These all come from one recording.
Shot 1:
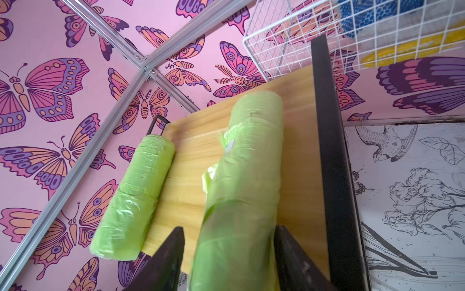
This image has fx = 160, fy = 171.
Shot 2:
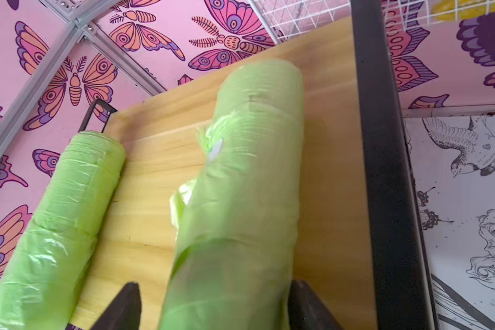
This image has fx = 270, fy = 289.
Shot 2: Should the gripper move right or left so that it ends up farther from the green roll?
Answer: Right
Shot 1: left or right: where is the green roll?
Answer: Left
